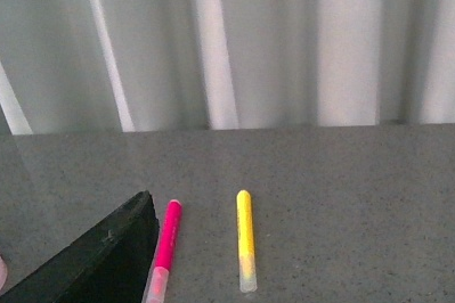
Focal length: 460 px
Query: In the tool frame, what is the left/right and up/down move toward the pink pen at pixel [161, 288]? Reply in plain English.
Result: The gripper should go 5.3 inches left and 11.2 inches down.
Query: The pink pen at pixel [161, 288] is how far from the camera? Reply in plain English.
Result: About 16.4 inches from the camera.
